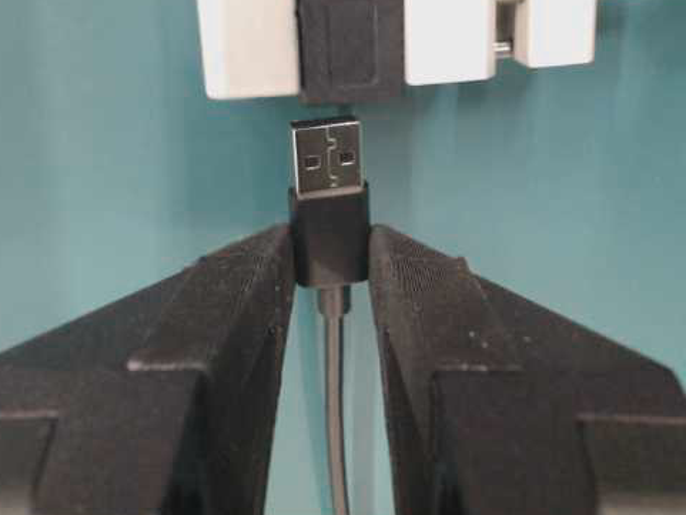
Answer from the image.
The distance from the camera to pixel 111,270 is 17.7 cm.
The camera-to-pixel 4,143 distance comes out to 16.4 cm.
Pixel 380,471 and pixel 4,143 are 10.4 cm apart.
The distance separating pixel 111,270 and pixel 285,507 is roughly 6.7 cm.
